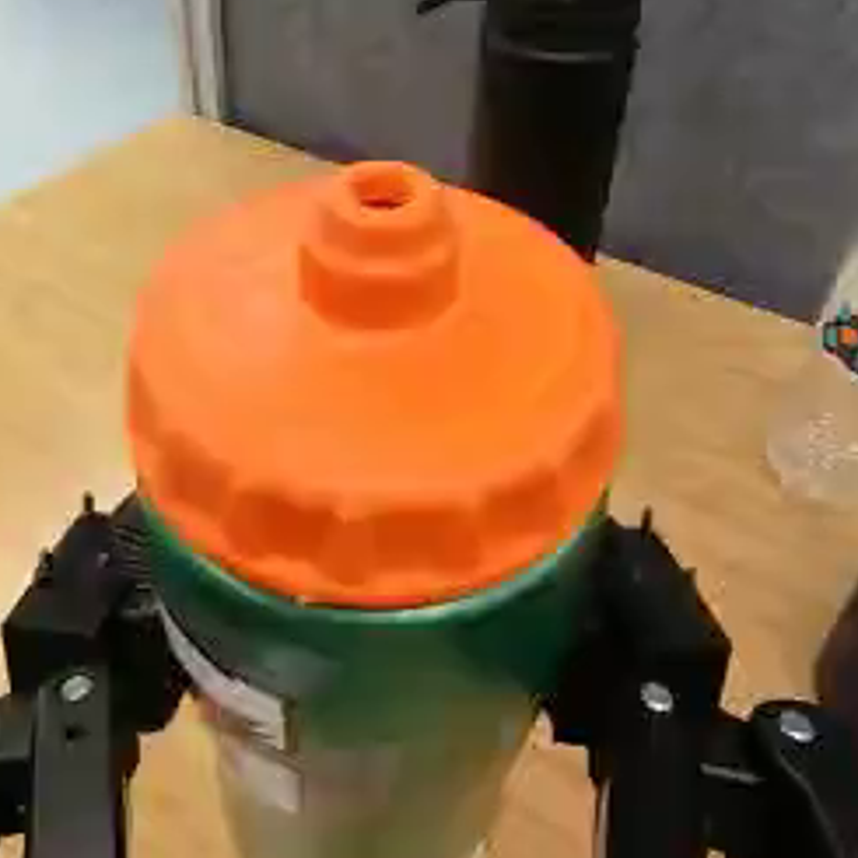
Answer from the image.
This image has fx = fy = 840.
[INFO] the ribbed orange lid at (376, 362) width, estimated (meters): 0.059
